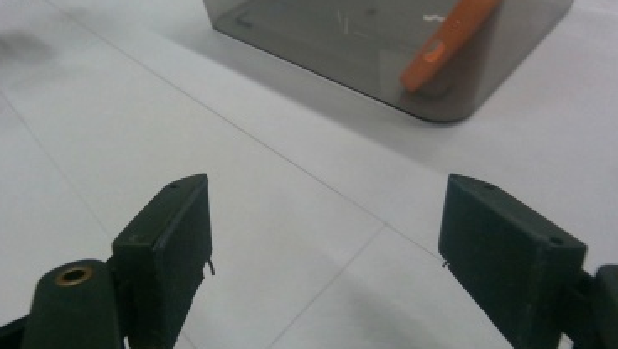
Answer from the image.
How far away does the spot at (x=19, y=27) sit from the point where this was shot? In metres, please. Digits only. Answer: 0.357
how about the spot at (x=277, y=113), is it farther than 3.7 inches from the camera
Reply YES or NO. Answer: YES
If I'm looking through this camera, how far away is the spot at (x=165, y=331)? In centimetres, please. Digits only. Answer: 6.7
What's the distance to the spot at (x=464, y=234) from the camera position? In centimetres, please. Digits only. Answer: 9.1
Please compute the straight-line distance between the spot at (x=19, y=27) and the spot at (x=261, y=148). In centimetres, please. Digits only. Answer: 33.4
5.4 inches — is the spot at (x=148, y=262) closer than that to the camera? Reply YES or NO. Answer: YES
